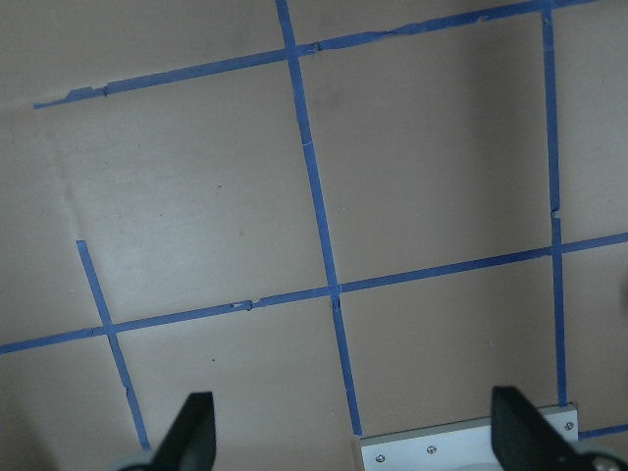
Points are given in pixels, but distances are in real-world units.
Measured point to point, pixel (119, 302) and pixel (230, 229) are 0.145 metres apart.
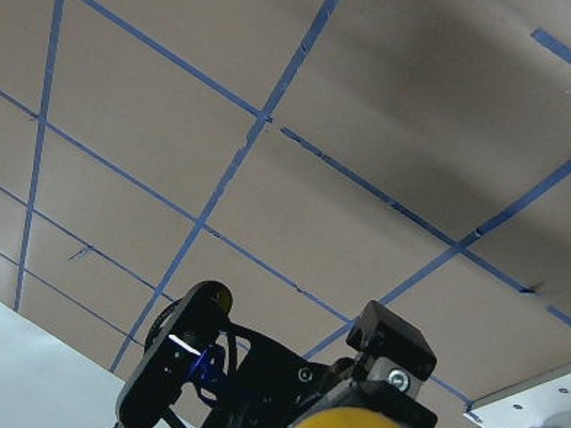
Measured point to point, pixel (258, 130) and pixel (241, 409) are 0.400 metres apart.
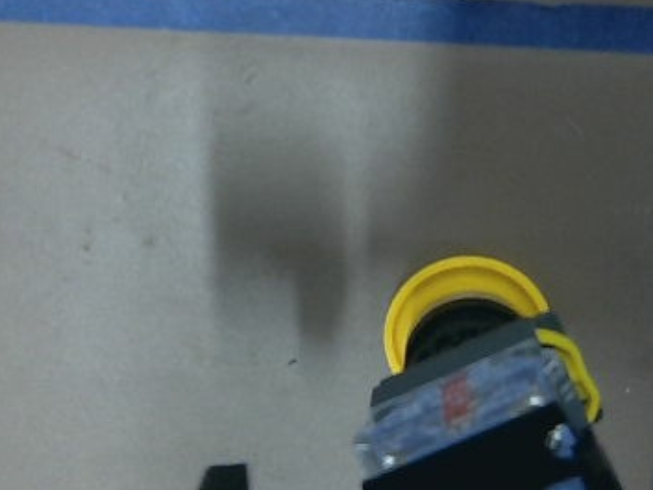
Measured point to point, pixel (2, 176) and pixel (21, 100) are 0.018 metres apart.
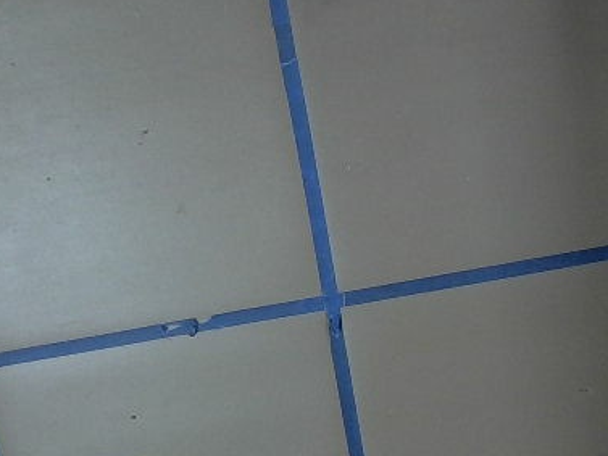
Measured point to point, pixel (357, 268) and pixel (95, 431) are 0.208 metres apart.
